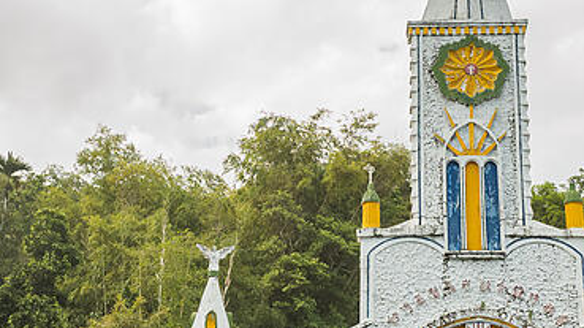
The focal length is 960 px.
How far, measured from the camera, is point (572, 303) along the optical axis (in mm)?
10045

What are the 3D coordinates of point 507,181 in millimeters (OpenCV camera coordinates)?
(2350, 199, 10610)

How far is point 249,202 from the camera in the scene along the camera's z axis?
25.5 m

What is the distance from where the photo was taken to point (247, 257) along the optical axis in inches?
956

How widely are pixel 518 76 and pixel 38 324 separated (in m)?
17.0

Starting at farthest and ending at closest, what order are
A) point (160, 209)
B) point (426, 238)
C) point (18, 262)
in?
point (18, 262), point (160, 209), point (426, 238)

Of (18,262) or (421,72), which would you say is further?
(18,262)

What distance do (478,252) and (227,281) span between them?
1323 cm

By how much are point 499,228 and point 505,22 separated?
7.95 feet

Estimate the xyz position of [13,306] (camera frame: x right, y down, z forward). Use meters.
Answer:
(-7.32, 3.74, 24.70)

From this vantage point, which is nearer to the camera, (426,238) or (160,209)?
(426,238)

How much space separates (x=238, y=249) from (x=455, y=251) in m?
13.9

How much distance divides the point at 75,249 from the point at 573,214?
1761cm

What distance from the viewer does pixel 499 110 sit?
1088cm

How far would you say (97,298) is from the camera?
23.1m

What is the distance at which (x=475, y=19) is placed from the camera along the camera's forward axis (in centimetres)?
1124

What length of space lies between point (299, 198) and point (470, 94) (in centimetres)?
1592

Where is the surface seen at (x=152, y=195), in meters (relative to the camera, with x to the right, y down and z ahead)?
(-3.69, 0.84, 25.19)

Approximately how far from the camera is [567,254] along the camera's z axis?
33.7 ft

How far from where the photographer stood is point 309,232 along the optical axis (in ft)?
82.1

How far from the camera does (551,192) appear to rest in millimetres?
26878

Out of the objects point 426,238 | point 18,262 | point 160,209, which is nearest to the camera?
point 426,238
